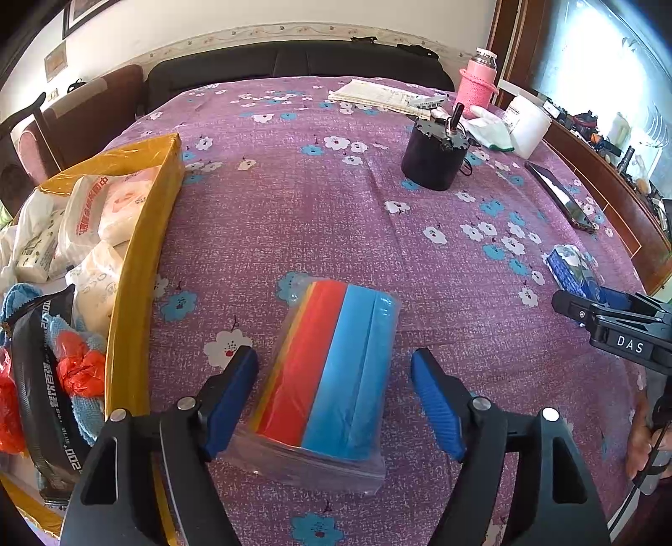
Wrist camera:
At what distance from the camera does the spot at pixel (376, 112) appear in inches? Answer in JSON. Answer: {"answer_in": 13.6}
At what distance from the camera does the yellow box at (139, 261) appear in inches? Answer in JSON. Answer: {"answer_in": 4.4}
At what distance from the camera does the spot at pixel (341, 384) appear in inches? Answer in JSON. Answer: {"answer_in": 3.9}
At what distance from the camera does the spot at pixel (328, 127) appear in inches? Answer in JSON. Answer: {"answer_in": 11.0}
